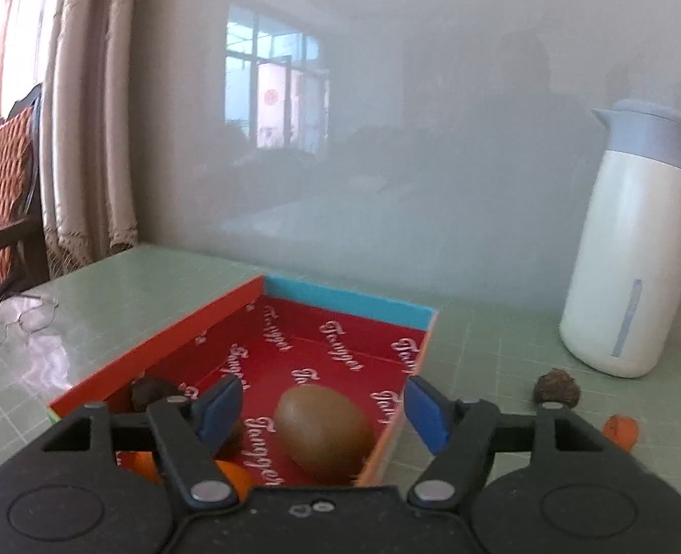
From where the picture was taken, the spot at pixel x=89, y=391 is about 0.184 m away.
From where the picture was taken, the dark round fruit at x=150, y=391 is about 0.214 m away.
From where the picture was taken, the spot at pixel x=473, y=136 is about 0.420 m away.
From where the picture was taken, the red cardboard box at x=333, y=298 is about 0.340 m away.
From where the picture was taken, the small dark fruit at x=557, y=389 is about 0.257 m away.
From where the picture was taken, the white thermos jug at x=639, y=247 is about 0.265 m away.
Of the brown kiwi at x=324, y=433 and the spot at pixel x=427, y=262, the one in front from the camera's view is the brown kiwi at x=324, y=433.
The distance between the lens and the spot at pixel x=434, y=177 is 0.455 m.
